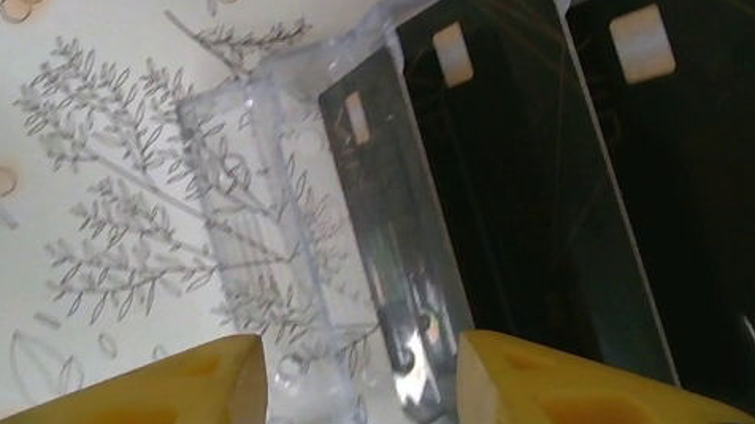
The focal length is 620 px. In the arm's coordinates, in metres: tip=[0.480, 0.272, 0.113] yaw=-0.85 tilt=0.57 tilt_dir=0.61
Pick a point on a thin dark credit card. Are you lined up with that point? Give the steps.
Thin dark credit card: at (719, 61)
Spot straight below the gripper: (337, 283)
Gap right in the image ≈ 0.054 m
Gap up in the image ≈ 0.043 m
Image right, in the arm's axes = (cos(yaw), sin(yaw)) = (cos(-0.85), sin(-0.85)) = (0.660, -0.751)
Image up, in the arm's axes = (-sin(yaw), cos(yaw)) = (0.751, 0.660)
Move = gap right · image right + gap up · image up = 0.054 · (0.660, -0.751) + 0.043 · (0.751, 0.660) = (0.068, -0.012) m
Goal = tip + move = (0.480, 0.272) + (0.068, -0.012) = (0.548, 0.260) m
Length of the move = √(0.068² + (-0.012)²) = 0.069 m
Lined up (within 0.02 m)? 0.069 ≥ 0.02, so no
